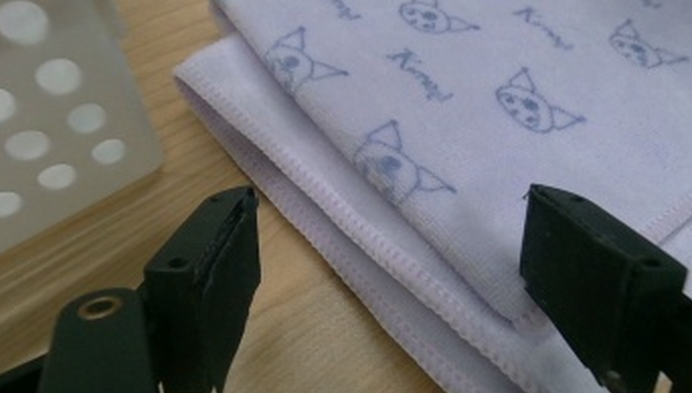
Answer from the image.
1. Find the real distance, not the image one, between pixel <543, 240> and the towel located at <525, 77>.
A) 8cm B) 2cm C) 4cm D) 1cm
A
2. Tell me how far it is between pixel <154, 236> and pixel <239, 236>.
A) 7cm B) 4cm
A
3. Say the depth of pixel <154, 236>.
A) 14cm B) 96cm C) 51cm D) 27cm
A
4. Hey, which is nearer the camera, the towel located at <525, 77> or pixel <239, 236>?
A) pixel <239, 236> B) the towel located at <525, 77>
A
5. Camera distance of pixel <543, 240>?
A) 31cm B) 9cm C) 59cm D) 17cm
B
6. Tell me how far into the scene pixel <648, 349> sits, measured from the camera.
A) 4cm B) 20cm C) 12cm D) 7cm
D
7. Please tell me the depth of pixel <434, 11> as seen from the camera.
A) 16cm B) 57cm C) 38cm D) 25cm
A
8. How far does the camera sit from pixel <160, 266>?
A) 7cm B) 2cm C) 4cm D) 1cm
A
